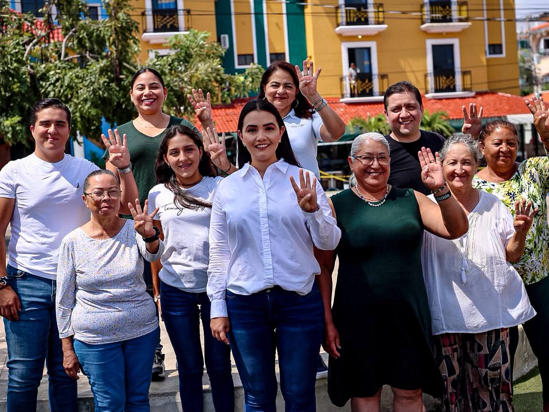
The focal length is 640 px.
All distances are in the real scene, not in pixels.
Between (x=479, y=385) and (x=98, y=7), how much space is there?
888 inches

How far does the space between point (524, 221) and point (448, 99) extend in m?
24.5

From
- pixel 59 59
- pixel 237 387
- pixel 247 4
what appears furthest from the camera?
pixel 247 4

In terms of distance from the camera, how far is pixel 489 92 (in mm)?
27505

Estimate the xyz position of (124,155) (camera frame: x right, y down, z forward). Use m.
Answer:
(-0.89, -0.30, 3.82)

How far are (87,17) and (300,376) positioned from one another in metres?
12.7

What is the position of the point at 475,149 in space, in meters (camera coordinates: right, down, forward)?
(1.14, -0.32, 3.64)

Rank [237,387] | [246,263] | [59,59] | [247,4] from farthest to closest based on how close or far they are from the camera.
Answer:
[247,4] → [59,59] → [237,387] → [246,263]

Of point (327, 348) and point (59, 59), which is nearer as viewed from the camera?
point (327, 348)

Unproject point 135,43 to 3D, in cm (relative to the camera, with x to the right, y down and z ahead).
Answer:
(-298, -349, 1376)

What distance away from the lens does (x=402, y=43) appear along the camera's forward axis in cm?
2670

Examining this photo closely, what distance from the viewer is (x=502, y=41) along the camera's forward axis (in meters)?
28.1

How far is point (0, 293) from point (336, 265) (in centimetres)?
691

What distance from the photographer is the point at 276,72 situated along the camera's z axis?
4.13 m

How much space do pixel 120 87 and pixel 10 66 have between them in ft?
7.23

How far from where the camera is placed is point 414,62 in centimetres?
2682

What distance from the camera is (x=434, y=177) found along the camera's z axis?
3343 millimetres

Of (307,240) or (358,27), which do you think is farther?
(358,27)

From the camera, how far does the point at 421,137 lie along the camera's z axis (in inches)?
163

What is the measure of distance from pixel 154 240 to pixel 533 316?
223 cm

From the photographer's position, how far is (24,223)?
146 inches

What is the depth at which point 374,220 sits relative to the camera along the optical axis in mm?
3408
